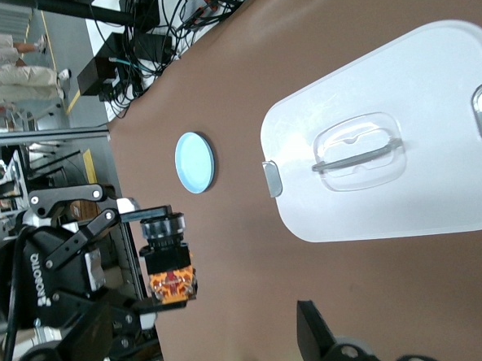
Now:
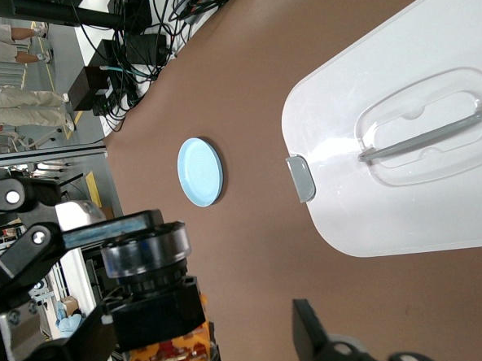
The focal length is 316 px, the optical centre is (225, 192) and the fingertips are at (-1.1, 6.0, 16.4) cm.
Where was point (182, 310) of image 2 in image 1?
[179, 257]
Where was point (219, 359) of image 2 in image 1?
[196, 284]
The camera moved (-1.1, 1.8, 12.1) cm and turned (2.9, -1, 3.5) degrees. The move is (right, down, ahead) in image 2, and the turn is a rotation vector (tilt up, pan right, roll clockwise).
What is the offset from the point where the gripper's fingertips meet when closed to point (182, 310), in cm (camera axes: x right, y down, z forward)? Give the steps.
Same point in image 1: (179, 257)
Lens distortion: small
Without the rotation = (179, 257) rotated by (-2.9, 1, -3.5) degrees = (189, 276)
Parallax in y = 276 - 310 = -34 px
Pixels from centre = 276 - 192 = 84 px
Depth = (focal length × move down - pixels from centre × move ahead) / parallax = (316 × 1.8 - 84 × 12.1) / (-34) = (568.8 - 1016.4) / (-34) = -447.6 / (-34) = 13.2 cm
Right of the camera = (x - centre x) × depth / focal length = (182 - 225) × 13.2 / 316 = -1.8 cm
Down from the camera = (y - centre y) × depth / focal length = (310 - 192) × 13.2 / 316 = 4.9 cm
From the fingertips = (right, down, depth) - fingertips = (-1.8, 4.9, 13.2) - (-1.1, 6.0, 16.4) = (-0.7, -1.1, -3.2) cm
Would closing now pinch that exact spot? maybe
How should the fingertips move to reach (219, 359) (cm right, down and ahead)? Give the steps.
Same point in image 1: (196, 284)
Lens distortion: small
Without the rotation = (196, 284) rotated by (-2.9, 1, -3.5) degrees = (207, 303)
Parallax in y = 303 - 359 = -56 px
Pixels from centre = 303 - 192 = 111 px
Depth = (focal length × move down - pixels from centre × move ahead) / parallax = (316 × 1.8 - 111 × 12.1) / (-56) = (568.8 - 1343.1) / (-56) = -774.3 / (-56) = 13.8 cm
Right of the camera = (x - centre x) × depth / focal length = (219 - 225) × 13.8 / 316 = -0.3 cm
Down from the camera = (y - centre y) × depth / focal length = (359 - 192) × 13.8 / 316 = 7.3 cm
From the fingertips = (right, down, depth) - fingertips = (-0.3, 7.3, 13.8) - (-1.1, 6.0, 16.4) = (0.8, 1.3, -2.6) cm
Would closing now pinch that exact spot? maybe
